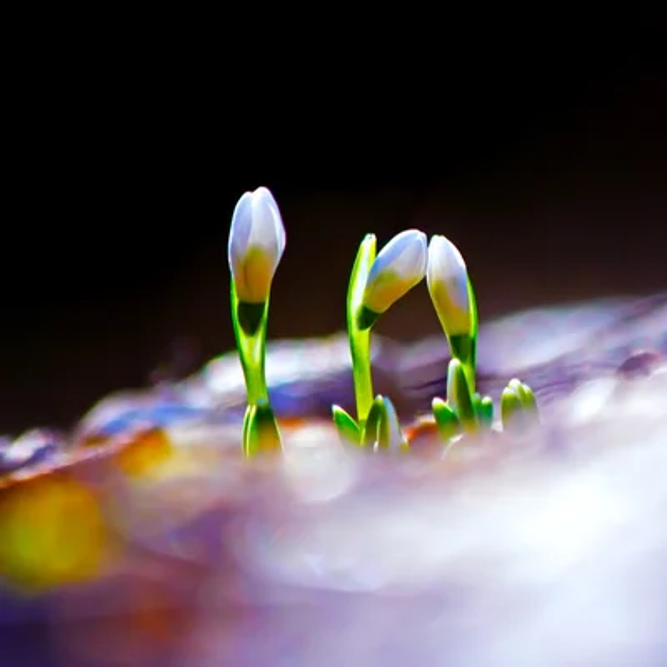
> Actual length of the green flower stem at <361, 332>, please.
about 3.3 cm
> How far does the green shoot emerging at <255, 305> extend at its longest?
about 4.2 cm
> How far from the camera would you say the flower sprout at <255, 245> is?
about 26.5 cm
